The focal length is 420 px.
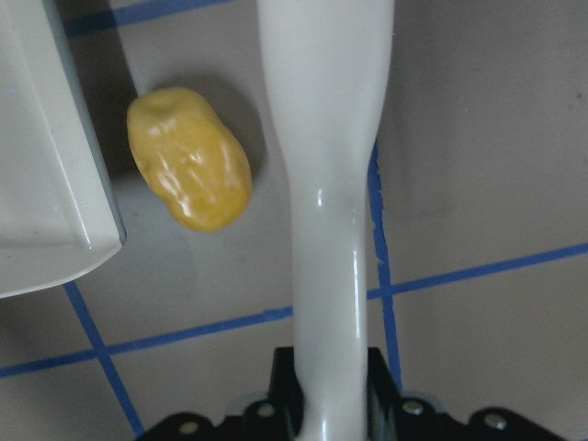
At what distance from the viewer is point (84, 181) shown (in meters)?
0.258

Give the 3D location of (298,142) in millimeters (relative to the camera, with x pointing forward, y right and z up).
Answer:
(121, 0, 21)

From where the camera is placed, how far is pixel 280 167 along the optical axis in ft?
0.998

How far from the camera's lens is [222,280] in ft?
1.100

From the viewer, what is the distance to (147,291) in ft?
1.091

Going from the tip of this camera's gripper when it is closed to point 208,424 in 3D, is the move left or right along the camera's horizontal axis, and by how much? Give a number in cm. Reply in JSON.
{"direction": "left", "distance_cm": 3.4}

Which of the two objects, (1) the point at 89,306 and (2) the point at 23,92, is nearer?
(2) the point at 23,92

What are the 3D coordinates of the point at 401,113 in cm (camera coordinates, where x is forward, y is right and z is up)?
(29.6, 7.1, 7.3)

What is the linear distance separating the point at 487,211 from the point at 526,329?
132mm

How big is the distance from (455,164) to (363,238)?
217 millimetres

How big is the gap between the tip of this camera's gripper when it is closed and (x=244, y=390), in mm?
248

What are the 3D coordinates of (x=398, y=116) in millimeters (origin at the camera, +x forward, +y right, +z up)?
(297, 69, 71)

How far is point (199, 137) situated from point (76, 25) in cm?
10.7

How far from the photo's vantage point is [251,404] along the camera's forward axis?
11.5cm

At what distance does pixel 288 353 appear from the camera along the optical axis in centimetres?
15.4

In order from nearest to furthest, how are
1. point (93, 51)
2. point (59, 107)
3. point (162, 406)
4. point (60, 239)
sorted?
point (59, 107) < point (93, 51) < point (60, 239) < point (162, 406)

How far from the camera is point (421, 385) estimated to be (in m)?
0.399

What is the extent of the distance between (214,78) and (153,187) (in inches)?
3.25

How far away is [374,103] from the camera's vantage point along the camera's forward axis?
0.121 m

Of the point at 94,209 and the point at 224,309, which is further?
the point at 224,309

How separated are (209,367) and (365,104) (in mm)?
312

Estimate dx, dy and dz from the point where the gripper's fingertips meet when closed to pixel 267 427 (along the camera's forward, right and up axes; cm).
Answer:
(-5.4, -1.9, 0.8)

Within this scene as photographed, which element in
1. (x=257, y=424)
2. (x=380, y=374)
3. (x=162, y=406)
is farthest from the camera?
(x=162, y=406)

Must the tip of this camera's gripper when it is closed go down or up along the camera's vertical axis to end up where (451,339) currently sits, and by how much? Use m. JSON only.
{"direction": "down", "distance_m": 0.049}

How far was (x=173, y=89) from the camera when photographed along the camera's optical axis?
0.248 metres

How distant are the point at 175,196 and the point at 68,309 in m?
0.160

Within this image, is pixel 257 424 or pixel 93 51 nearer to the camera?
pixel 257 424
